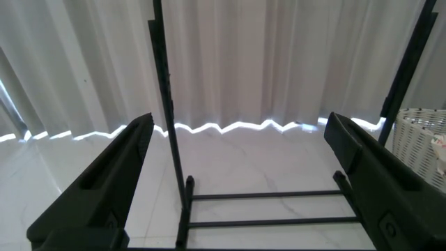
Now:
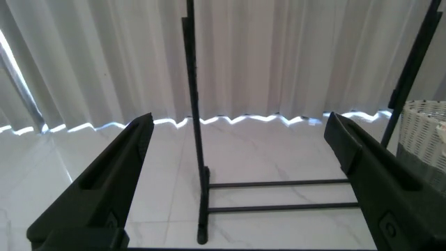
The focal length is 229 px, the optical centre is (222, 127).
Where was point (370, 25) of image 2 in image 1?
[365, 27]
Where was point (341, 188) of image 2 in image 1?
[333, 200]
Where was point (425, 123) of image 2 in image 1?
[419, 135]
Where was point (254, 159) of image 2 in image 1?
[242, 168]
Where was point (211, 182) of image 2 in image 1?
[195, 193]
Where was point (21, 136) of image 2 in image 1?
[4, 143]
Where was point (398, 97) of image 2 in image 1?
[391, 105]
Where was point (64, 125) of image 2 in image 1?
[46, 133]
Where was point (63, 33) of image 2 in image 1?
[41, 37]
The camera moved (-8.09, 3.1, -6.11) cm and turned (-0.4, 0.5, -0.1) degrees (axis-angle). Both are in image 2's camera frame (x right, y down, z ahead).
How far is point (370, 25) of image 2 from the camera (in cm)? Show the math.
In image 1: (365, 27)
Lens distortion: small
With the camera's turn undone = (365, 27) rotated by (0.4, -0.5, 0.1) degrees = (363, 26)
Shift in x = 363 - 370 = -7 px, too small to triangulate
Depth by eye ≈ 126.5 cm
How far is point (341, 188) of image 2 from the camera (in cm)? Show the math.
In image 1: (333, 200)
Lens distortion: small
With the camera's turn undone = (333, 200) rotated by (0.4, -0.5, 0.1) degrees = (330, 198)
Shift in x = 330 - 341 = -11 px
Pixels from centre = 330 - 222 = 108 px
Depth = (focal length * move right - pixels from centre * move ahead) / shift = (229 * (-8.09) - 108 * (-6.11)) / (-11) = (-1852.61 - (-659.88)) / (-11) = -1192.73 / (-11) = 108.4 cm
